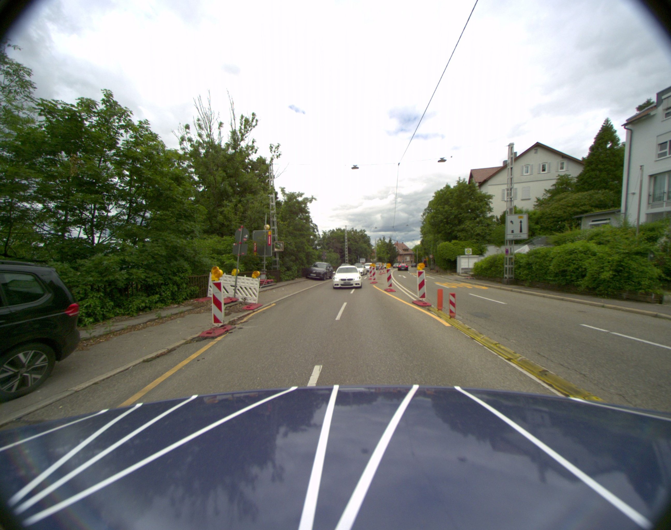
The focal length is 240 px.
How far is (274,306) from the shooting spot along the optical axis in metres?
9.90

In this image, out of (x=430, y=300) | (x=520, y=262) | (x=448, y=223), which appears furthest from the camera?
(x=448, y=223)

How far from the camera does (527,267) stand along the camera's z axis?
46.6ft

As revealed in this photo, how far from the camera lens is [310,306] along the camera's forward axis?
975 cm

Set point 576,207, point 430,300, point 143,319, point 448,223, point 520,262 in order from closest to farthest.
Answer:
point 143,319 < point 430,300 < point 520,262 < point 576,207 < point 448,223

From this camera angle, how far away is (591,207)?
25.3 m

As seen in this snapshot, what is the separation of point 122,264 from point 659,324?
14713mm

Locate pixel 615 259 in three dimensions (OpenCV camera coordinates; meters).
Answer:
(10.74, -0.31, 9.08)

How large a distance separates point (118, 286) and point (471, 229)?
3257cm

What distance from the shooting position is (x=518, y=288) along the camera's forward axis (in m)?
14.5

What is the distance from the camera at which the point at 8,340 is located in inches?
106

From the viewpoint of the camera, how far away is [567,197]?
27.5 meters

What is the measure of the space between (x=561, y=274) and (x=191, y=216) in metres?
16.9

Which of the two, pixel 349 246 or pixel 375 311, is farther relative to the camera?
pixel 349 246

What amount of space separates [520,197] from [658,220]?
23833mm

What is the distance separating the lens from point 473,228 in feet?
97.4

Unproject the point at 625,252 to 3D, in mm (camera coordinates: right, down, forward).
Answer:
(11032, -571, 9008)

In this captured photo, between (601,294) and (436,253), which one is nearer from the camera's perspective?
(601,294)

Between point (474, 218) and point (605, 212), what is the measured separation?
11606mm

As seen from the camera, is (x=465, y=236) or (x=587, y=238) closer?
(x=587, y=238)

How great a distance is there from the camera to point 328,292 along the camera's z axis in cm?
1431

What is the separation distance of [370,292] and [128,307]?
10.5 metres

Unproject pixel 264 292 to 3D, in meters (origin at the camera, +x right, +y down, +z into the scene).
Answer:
(-3.91, 1.34, 12.77)
